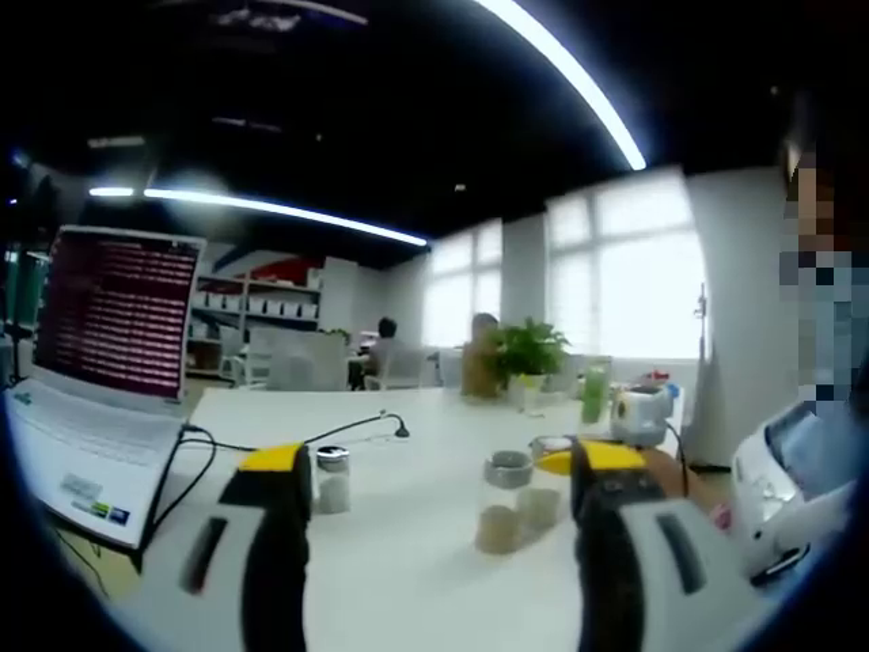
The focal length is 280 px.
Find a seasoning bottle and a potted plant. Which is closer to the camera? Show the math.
Seasoning bottle: pixel (333, 458), depth ≈ 31.9 cm
Potted plant: pixel (530, 356), depth ≈ 113.9 cm
Compare the depths: 31.9 < 113.9
Closer to the camera: seasoning bottle
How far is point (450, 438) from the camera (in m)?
0.69
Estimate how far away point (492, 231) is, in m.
3.67
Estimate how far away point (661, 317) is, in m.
1.89
